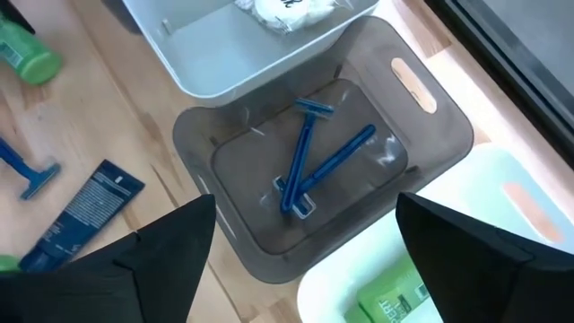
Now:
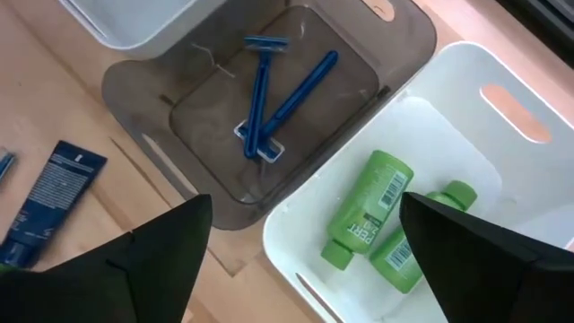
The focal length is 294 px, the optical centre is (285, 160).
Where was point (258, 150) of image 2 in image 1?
[294, 205]
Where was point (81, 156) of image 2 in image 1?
[121, 178]
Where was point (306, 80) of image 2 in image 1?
[344, 147]
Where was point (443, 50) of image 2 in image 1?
[475, 149]
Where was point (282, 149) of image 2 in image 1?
[313, 207]
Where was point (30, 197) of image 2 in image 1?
[67, 210]
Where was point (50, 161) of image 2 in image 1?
[92, 178]
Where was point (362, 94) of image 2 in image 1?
[392, 168]
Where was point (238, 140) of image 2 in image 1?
[273, 191]
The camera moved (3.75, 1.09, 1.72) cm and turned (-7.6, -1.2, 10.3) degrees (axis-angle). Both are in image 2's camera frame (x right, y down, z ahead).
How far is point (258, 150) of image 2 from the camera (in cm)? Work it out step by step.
Same point in image 1: (294, 205)
Lens distortion: small
Corrected for the turn = (294, 205) rotated by (7.6, 1.2, -10.3) degrees = (304, 163)
Disparity in x = 304 - 258 = 46 px
Pixels from centre = 304 - 285 = 19 px
Depth = (focal length × move right - pixels from centre × move ahead) / disparity = (294 × 3.75 - 19 × 1.72) / 46 = (1102.5 - 32.68) / 46 = 1069.82 / 46 = 23.3 cm
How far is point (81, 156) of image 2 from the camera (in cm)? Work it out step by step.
Same point in image 1: (121, 178)
Lens distortion: small
Corrected for the turn = (121, 178) rotated by (7.6, 1.2, -10.3) degrees = (132, 167)
Disparity in x = 132 - 81 = 51 px
Pixels from centre = 132 - 285 = -153 px
Depth = (focal length × move right - pixels from centre × move ahead) / disparity = (294 × 3.75 - (-153) × 1.72) / 51 = (1102.5 - (-263.16)) / 51 = 1365.66 / 51 = 26.8 cm
